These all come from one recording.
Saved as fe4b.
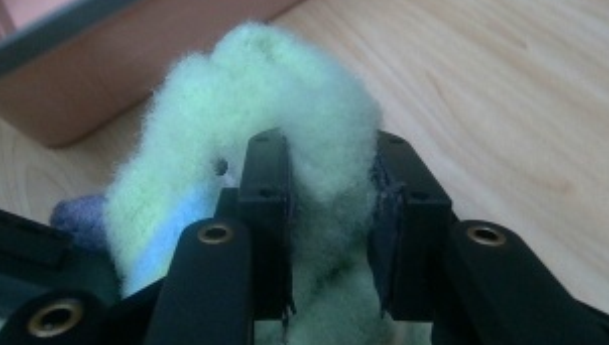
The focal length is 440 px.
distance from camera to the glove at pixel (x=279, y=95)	3.7in
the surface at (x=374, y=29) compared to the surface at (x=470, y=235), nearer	the surface at (x=470, y=235)
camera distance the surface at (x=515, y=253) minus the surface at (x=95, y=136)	-7.7in
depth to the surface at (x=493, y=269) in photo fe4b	2.5in
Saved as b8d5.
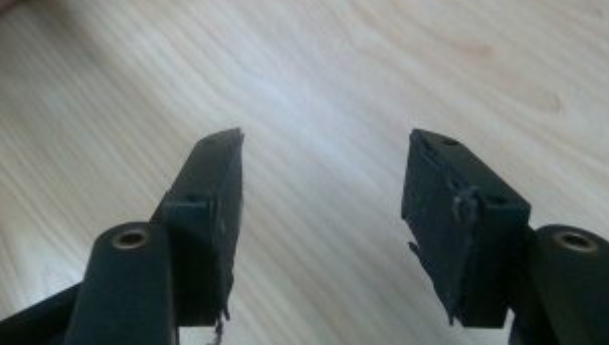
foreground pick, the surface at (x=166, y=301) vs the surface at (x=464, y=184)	the surface at (x=166, y=301)
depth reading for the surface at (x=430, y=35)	8.9in
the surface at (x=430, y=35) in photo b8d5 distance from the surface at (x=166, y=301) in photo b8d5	8.2in
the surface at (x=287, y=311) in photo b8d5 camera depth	7.0in
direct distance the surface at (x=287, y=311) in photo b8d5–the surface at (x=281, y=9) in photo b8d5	6.1in
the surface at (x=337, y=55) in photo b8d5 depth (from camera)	8.7in
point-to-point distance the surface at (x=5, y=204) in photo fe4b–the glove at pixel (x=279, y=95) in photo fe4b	9.2in
